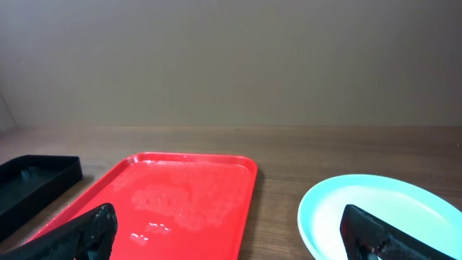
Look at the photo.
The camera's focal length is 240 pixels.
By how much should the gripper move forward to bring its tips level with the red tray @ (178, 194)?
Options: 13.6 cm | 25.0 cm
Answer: 25.0 cm
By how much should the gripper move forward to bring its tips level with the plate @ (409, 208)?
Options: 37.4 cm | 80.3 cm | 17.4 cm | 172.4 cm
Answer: 17.4 cm
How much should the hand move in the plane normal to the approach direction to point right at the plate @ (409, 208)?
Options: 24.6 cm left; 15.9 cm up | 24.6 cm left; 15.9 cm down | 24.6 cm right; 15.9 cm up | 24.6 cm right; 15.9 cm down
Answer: 24.6 cm right; 15.9 cm down
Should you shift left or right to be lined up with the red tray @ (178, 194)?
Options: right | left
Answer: left
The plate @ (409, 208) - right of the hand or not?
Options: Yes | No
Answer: Yes
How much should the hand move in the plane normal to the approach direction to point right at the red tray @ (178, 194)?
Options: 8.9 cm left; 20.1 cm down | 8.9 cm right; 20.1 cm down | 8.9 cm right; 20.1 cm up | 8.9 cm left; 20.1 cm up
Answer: 8.9 cm left; 20.1 cm down
